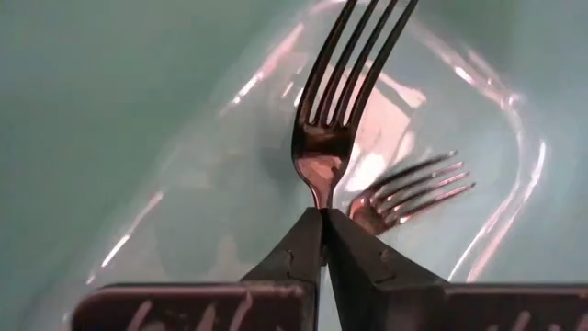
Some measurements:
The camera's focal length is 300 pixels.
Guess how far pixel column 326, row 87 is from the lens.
11.3 centimeters

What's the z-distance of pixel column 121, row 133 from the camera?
13.1 centimeters

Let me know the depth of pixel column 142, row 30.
13.2 centimeters

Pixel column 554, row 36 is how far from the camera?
15.6 centimeters

